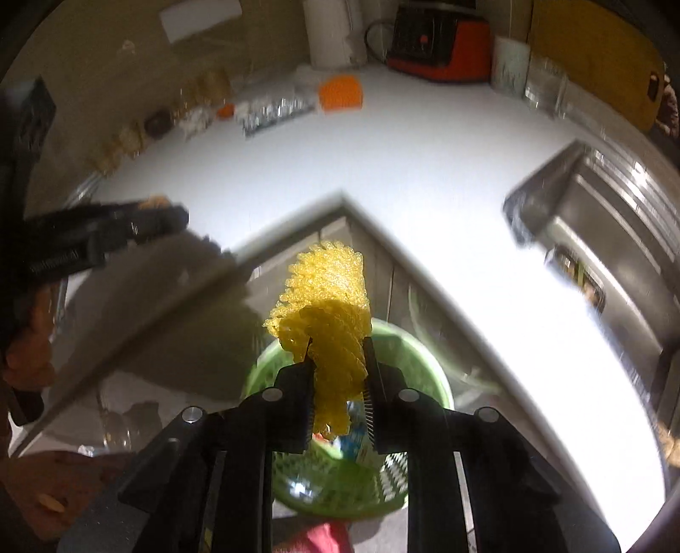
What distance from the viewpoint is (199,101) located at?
18.21 inches

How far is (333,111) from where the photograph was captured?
0.346 metres

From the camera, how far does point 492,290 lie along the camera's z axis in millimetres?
167

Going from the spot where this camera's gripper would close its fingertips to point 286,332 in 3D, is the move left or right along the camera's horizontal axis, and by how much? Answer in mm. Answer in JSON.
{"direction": "left", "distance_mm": 26}

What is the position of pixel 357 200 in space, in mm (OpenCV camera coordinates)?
(16, -72, 230)

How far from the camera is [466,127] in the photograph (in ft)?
0.951

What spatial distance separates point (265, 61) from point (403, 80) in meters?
0.392

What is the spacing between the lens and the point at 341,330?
0.360 feet

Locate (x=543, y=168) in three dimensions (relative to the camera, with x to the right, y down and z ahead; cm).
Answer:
(26.0, -14.0, 23.5)

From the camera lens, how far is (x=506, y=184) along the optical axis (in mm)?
223

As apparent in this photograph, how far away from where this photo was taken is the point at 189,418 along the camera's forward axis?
0.203 ft

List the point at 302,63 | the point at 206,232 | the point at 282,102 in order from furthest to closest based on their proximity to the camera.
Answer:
the point at 302,63 > the point at 282,102 > the point at 206,232

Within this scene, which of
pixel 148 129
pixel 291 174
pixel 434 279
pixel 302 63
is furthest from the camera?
pixel 302 63

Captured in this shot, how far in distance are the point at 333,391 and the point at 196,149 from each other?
443mm

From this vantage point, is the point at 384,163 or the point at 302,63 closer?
the point at 384,163

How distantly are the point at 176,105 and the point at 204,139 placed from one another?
0.798ft

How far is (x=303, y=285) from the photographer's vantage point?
13.5 cm

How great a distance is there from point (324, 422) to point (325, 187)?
0.209 m

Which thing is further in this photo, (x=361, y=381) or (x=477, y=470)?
(x=361, y=381)

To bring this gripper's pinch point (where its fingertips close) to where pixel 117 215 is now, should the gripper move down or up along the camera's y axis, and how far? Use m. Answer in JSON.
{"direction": "up", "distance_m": 0.069}

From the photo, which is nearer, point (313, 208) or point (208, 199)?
point (313, 208)

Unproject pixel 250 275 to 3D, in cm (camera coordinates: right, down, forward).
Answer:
(-9.2, -0.4, 26.5)

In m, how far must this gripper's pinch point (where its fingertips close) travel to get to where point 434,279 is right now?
0.092

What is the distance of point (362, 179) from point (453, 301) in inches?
5.80

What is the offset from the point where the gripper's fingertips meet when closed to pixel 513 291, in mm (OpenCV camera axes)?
(129, -27, 35)

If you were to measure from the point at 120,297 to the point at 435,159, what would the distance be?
37.9 centimetres

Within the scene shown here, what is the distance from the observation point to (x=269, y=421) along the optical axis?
0.068 m
